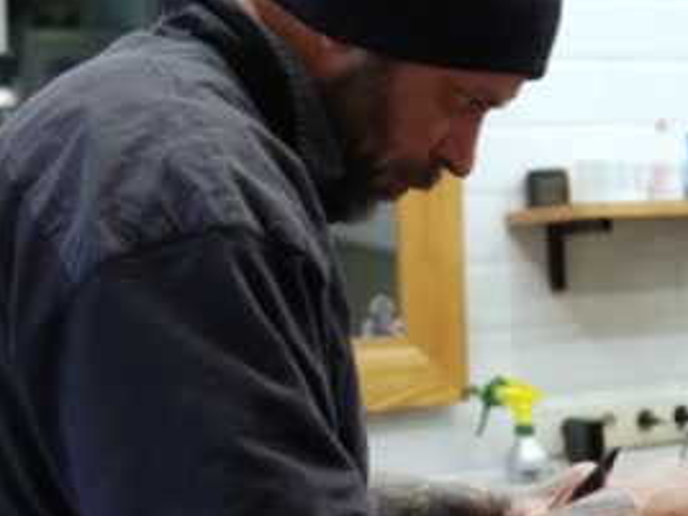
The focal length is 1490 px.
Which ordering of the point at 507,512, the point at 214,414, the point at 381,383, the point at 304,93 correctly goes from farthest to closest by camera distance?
the point at 381,383 > the point at 507,512 > the point at 304,93 > the point at 214,414

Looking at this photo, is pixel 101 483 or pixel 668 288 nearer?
pixel 101 483

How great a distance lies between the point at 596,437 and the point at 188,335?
1.70m

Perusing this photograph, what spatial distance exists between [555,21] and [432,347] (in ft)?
3.88

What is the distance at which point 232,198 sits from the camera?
3.45 feet

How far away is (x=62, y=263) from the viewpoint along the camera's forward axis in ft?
3.46

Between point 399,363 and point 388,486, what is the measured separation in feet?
2.49

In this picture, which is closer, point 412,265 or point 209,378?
point 209,378

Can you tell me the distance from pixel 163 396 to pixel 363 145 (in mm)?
433

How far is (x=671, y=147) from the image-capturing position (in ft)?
8.90

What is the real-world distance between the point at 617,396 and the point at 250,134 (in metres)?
1.71

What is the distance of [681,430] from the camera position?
9.02 ft

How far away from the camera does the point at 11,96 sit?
2.27 meters

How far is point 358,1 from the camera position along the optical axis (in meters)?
1.31

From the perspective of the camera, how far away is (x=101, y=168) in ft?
3.51

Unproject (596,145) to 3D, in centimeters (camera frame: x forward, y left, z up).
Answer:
(268, -46, 20)

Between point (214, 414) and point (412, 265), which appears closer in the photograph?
point (214, 414)

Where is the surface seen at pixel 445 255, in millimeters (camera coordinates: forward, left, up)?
(2540, -173, 4)

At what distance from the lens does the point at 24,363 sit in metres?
1.10

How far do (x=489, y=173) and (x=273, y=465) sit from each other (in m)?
1.65

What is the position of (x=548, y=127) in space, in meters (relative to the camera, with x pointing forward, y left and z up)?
(2.64, -0.36, 0.23)

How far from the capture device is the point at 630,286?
2747 millimetres

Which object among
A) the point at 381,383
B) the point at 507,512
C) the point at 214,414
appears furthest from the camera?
the point at 381,383
